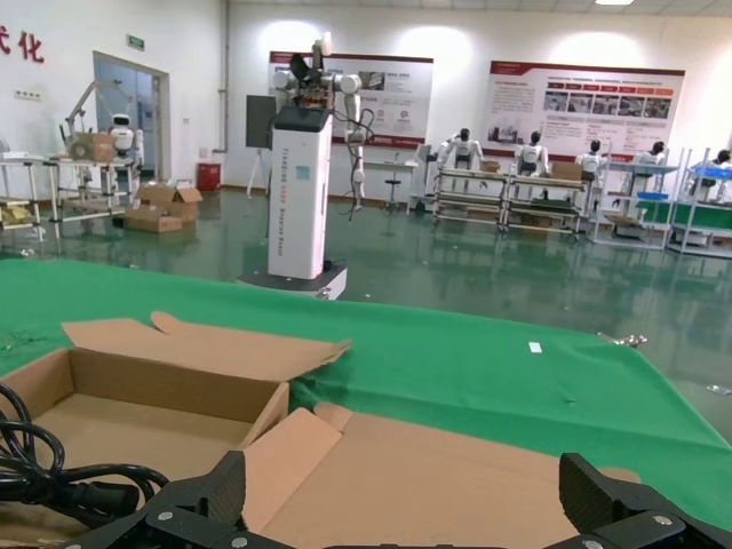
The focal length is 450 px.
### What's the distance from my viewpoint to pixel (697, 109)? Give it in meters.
~5.596 meters

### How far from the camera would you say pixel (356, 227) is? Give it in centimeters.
~533.3 centimeters

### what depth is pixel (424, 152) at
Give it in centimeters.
~616.5 centimeters

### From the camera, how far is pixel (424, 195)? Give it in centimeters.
~621.7 centimeters

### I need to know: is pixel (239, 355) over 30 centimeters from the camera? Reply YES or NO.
YES

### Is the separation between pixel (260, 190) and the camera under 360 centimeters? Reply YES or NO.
NO

